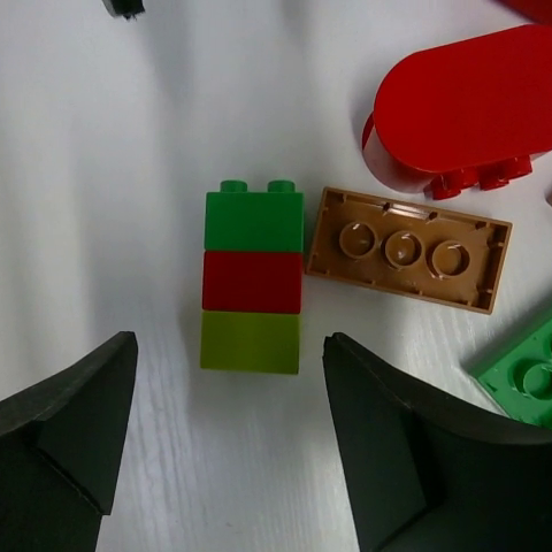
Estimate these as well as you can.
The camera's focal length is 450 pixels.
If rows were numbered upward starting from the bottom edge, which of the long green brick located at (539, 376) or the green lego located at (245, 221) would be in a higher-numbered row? the green lego
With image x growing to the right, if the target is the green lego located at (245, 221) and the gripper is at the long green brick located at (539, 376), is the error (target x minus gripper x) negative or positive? negative
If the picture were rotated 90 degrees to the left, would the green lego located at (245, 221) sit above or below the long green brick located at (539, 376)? below
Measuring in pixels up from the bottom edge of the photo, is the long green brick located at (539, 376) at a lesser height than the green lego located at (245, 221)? yes
